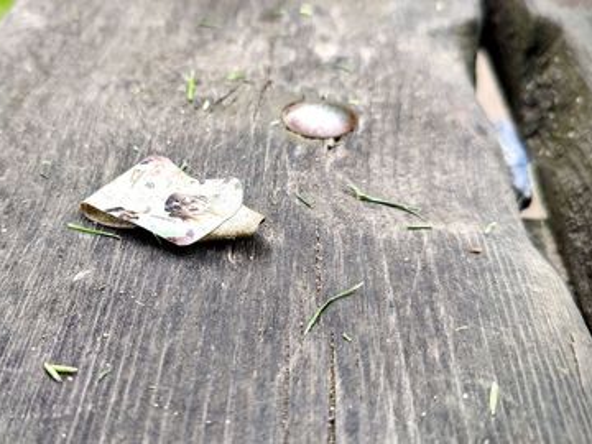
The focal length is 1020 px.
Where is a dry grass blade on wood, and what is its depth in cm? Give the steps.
Pixel: (383, 201)
Opposite edges: (349, 188), (421, 216)
Apparent size = sqrt((421 - 349)^2 + (216 - 188)^2) = 77 px
Actual size: about 2.1 cm
Depth = focal length * actual size / apparent size = 1020 * 2.1 / 77 = 27.8 cm
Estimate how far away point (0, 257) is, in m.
0.261
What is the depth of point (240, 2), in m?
0.373
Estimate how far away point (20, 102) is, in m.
0.313
